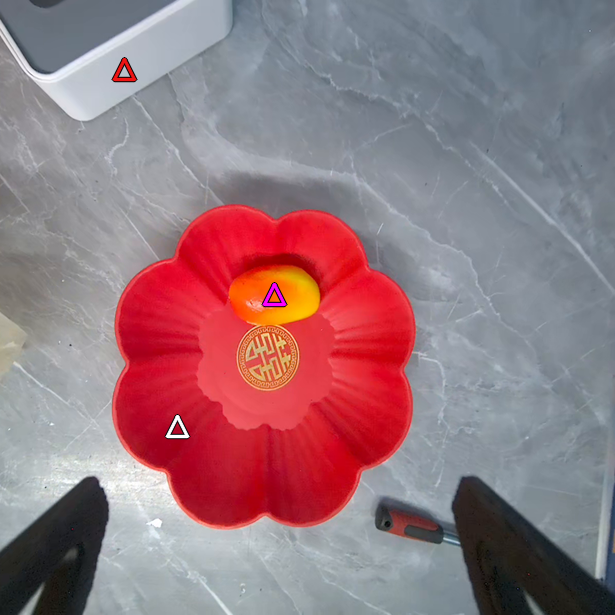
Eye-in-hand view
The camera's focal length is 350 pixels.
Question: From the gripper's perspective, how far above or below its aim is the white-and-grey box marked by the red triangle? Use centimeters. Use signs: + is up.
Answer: 11.8

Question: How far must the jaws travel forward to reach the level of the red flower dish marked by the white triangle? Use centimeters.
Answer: 16.1

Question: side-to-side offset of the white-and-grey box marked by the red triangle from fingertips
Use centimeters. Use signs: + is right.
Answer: -13.0

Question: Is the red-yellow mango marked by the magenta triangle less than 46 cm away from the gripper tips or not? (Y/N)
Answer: Y

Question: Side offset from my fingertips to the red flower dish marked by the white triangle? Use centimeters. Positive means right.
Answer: -9.0

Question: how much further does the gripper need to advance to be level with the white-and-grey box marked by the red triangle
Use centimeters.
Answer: 27.9

